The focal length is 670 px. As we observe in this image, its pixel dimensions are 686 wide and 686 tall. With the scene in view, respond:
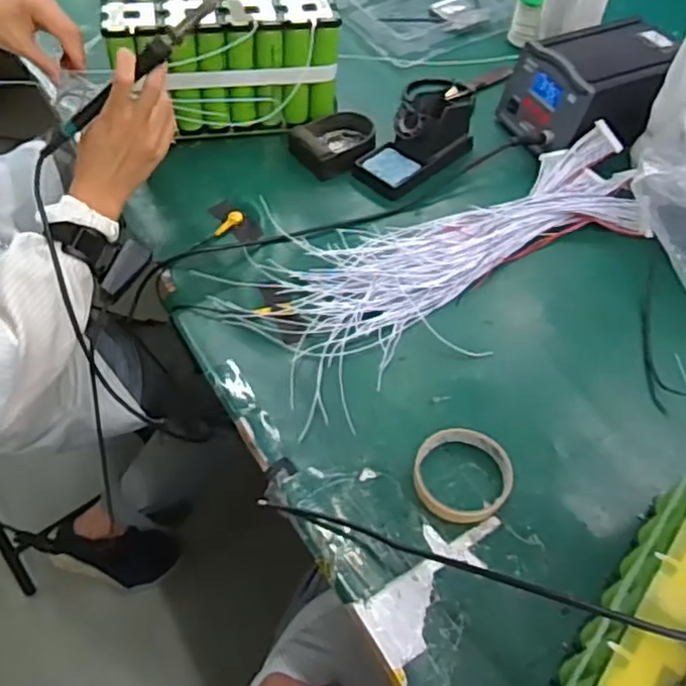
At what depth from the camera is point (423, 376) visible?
66.2 centimetres

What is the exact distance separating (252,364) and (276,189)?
0.848ft

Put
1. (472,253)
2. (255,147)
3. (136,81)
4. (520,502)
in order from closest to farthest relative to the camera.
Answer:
(520,502)
(136,81)
(472,253)
(255,147)

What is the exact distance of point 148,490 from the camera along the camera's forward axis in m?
1.075

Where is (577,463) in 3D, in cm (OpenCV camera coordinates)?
(21.0, 10.8, 60.6)

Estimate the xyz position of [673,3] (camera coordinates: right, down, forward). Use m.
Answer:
(0.538, -0.553, 1.114)

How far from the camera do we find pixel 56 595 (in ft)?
3.942

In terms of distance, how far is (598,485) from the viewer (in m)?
0.596

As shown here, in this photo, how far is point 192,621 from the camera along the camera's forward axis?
1172 mm

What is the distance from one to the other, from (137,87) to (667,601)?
0.612 metres

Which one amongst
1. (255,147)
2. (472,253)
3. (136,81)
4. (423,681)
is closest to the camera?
(423,681)

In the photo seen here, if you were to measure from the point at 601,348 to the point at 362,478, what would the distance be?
294 millimetres

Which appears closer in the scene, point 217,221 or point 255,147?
point 217,221

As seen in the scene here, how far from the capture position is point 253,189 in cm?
80.8

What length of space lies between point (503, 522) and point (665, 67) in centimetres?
52.9

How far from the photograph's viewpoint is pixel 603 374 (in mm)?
680

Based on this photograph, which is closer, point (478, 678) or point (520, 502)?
point (478, 678)

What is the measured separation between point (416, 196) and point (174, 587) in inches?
32.28

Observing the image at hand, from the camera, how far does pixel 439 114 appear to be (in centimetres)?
81.7

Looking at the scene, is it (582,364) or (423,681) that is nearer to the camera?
(423,681)

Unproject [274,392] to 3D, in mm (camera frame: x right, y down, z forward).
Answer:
(-65, 47, 638)

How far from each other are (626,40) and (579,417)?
480mm

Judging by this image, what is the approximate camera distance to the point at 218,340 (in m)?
0.675
